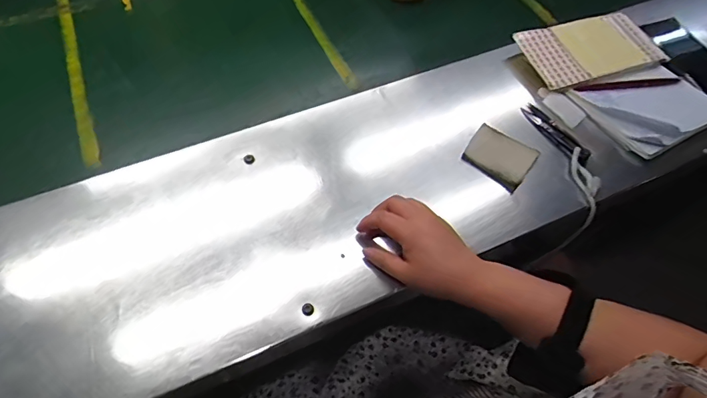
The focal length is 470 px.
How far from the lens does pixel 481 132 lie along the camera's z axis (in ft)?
1.89

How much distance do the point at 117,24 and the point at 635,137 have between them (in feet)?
2.46

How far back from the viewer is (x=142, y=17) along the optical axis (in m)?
0.76

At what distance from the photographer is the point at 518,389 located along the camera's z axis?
506 millimetres

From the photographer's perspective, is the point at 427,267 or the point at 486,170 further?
the point at 486,170

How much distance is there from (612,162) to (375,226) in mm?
310

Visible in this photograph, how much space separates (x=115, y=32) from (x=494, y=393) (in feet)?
2.39

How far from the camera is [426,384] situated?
0.58 meters

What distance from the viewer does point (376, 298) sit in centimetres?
46.9

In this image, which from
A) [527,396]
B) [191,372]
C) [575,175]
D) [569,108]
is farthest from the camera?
[569,108]

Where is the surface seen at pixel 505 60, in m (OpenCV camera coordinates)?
(0.211, -0.192, 0.658)

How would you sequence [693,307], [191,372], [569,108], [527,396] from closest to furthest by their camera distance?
[191,372] → [527,396] → [569,108] → [693,307]

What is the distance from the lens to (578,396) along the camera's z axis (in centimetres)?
26.5

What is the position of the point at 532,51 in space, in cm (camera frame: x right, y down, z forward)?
(24.4, -20.1, 64.4)

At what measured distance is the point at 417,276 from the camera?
450 mm

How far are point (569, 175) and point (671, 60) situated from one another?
0.26 metres

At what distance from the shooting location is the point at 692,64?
0.65 meters

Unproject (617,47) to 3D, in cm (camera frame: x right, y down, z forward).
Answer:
(36.7, -21.1, 66.0)

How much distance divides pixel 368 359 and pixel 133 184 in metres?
0.35

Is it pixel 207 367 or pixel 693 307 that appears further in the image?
pixel 693 307

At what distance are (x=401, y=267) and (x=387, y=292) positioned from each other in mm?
36

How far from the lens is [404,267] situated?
454 mm

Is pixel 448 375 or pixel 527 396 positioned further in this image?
pixel 448 375
